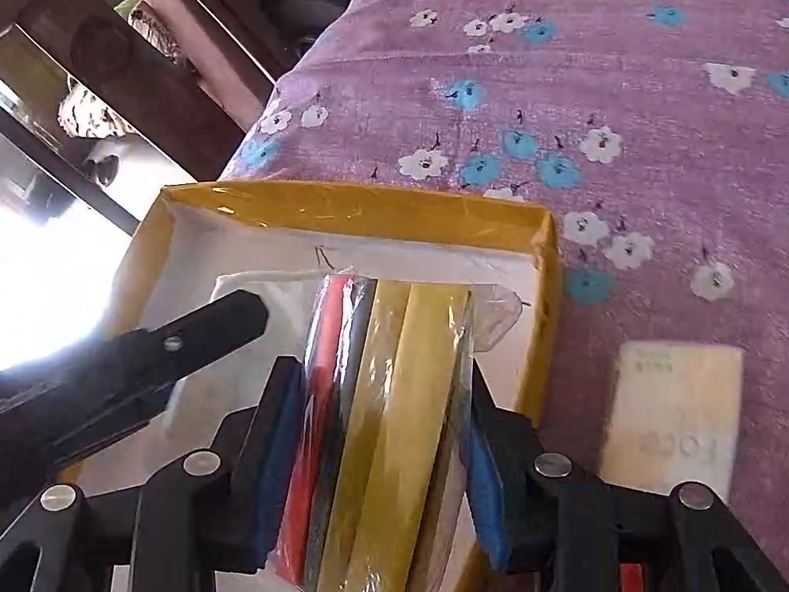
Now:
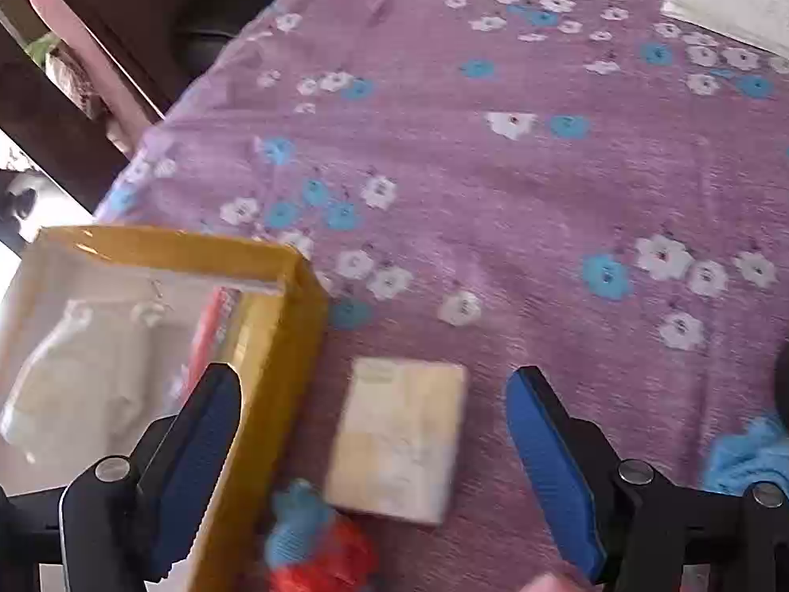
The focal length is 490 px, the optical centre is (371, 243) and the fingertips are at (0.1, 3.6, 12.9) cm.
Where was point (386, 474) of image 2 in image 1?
[672, 476]
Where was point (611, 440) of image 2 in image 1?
out of view
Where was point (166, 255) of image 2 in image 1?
[348, 214]
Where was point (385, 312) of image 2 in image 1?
[629, 284]
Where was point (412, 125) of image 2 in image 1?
[622, 72]
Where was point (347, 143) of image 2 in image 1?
[551, 87]
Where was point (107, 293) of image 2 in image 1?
[260, 262]
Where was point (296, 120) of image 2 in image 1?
[478, 62]
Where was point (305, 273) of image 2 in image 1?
[555, 237]
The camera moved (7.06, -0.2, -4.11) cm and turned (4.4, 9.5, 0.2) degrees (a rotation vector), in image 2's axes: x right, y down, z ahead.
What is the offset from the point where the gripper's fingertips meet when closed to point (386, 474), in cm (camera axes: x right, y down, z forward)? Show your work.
Match in image 1: (672, 476)
Lens distortion: too large to triangulate
Estimated depth: about 17.3 cm
Right of the camera: about 0.6 cm
Down from the camera: about 8.9 cm
Offset = (right, down, depth) - fingertips = (0.6, 8.9, 17.3) - (0.1, 3.6, 12.9) = (0.5, 5.3, 4.4) cm
Between the fingers? no
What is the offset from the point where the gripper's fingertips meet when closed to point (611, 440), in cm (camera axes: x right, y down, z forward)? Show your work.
Match in image 1: out of view, so can't triangulate
Estimated depth: about 16.8 cm
Right of the camera: about 9.6 cm
Down from the camera: about 7.9 cm
Offset = (right, down, depth) - fingertips = (9.6, 7.9, 16.8) - (0.1, 3.6, 12.9) = (9.5, 4.3, 3.9) cm
Between the fingers? no
